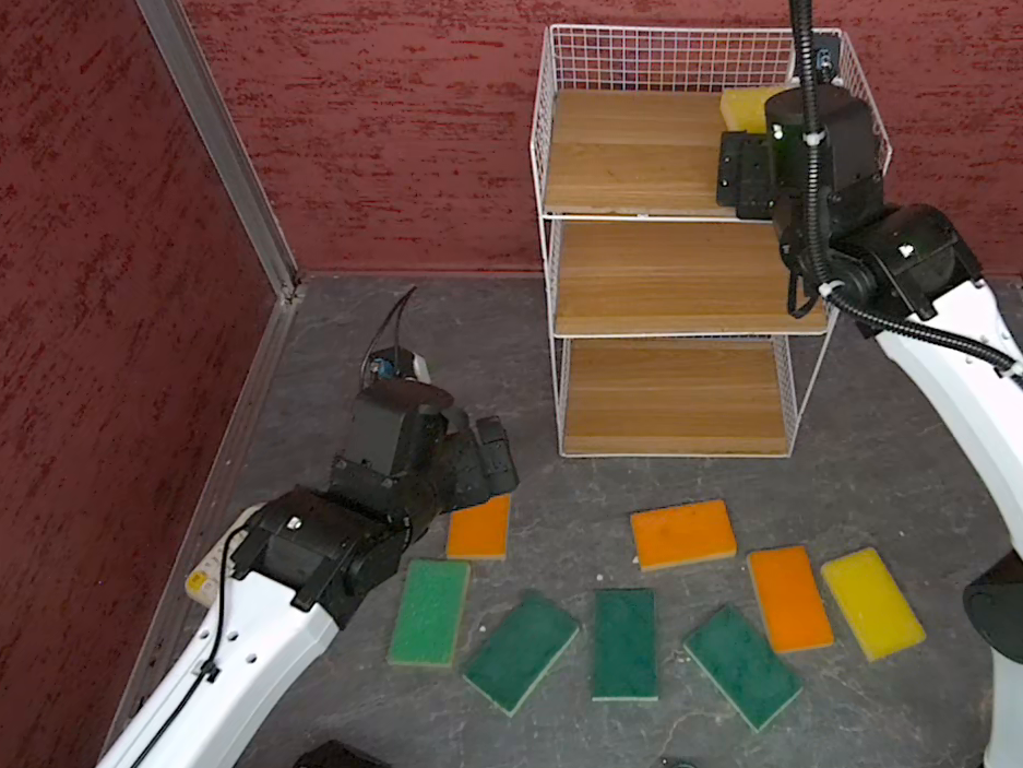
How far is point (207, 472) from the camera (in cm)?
107.4
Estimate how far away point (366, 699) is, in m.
0.848
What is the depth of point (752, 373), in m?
1.126
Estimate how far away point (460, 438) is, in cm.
66.5
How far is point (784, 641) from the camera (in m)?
0.873
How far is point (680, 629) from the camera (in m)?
0.895
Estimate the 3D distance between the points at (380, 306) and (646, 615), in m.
0.634
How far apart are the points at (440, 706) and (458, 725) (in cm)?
3.0
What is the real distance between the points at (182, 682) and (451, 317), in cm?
79.3
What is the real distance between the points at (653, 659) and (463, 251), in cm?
68.4
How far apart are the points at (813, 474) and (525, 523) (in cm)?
37.5
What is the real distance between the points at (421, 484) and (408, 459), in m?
0.054
